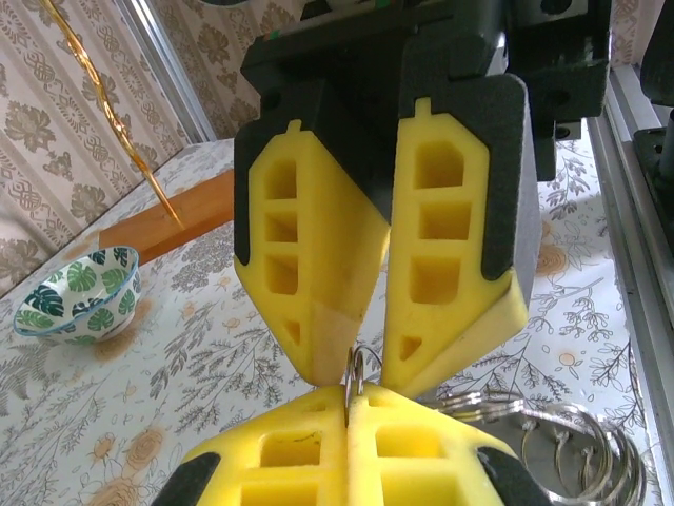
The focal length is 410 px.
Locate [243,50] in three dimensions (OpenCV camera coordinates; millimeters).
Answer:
(-172, -362, 726)

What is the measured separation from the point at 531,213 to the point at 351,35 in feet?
0.20

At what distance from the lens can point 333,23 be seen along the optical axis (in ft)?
0.35

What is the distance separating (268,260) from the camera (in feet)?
0.35

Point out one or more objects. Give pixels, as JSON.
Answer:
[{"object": "keyring", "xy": [361, 358]}]

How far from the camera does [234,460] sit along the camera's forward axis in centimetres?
6.3

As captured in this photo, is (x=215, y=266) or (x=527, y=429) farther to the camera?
(x=215, y=266)

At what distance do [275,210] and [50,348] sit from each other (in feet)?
1.47

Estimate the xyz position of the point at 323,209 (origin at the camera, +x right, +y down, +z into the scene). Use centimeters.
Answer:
(-0.4, -1.1, 10.4)

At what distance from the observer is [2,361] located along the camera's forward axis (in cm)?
43.2

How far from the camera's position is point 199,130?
2.792 feet

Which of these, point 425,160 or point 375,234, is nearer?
point 425,160

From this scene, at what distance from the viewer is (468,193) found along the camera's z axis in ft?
0.27

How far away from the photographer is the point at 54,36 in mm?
621

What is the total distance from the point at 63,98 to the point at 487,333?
2.506 ft

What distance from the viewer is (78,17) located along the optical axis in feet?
2.14

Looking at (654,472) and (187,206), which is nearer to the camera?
(654,472)

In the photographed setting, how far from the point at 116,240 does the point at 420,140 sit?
0.56 metres
